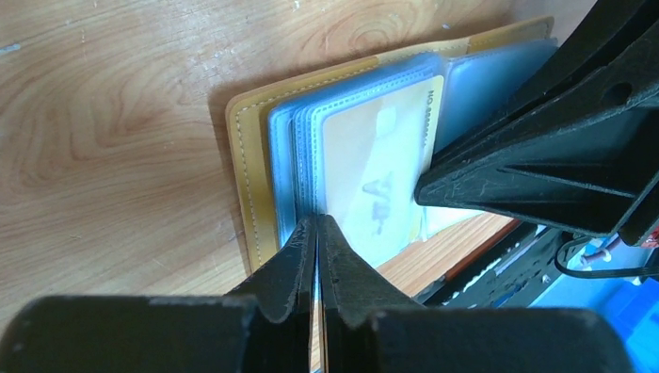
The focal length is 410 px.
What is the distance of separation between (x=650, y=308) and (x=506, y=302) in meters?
0.455

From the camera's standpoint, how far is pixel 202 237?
0.139 meters

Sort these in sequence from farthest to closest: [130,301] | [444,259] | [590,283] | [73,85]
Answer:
[590,283] → [444,259] → [73,85] → [130,301]

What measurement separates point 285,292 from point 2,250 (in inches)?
3.12

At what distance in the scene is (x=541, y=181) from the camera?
167 mm

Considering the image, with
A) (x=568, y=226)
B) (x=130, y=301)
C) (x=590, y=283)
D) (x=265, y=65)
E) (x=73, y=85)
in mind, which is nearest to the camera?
(x=130, y=301)

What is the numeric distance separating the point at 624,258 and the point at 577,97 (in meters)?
0.490

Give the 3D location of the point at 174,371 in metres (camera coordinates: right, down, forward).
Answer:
(-0.012, 0.014, 0.030)

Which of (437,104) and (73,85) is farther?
(437,104)

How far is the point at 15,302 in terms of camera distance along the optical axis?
4.36 inches

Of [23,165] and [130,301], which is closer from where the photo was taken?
[130,301]

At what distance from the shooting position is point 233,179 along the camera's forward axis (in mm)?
135

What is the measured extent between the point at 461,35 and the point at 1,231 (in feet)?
0.563

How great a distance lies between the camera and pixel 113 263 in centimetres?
12.3

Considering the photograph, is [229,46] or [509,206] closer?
[229,46]

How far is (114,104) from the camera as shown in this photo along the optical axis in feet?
0.336

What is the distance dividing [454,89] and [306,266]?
0.319 ft

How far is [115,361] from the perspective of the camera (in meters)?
0.031

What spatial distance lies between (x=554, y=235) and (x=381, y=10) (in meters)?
0.306

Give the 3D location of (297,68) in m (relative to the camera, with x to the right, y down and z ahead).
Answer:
(-0.010, -0.038, 0.130)

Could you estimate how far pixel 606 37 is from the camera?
0.140 meters

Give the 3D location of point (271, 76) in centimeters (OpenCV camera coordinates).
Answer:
(-1.8, -3.4, 12.6)

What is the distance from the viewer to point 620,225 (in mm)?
163
